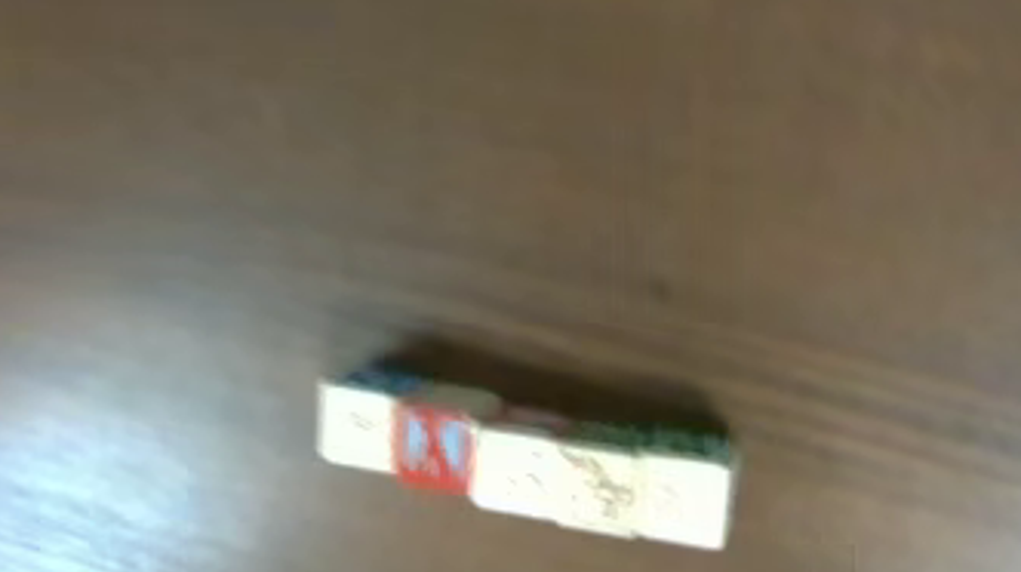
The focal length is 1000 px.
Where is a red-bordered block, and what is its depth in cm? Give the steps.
Location: (435, 435)
Opposite edges: (394, 443), (476, 454)
Span in the image = sqrt((476 - 394)^2 + (454 - 443)^2) = 83 px
True span: about 3.1 cm
Distance = focal length * true span / span in the image = 1000 * 3.1 / 83 = 37.3 cm
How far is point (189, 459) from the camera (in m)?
0.43
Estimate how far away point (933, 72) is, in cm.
32.4
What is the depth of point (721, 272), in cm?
35.4
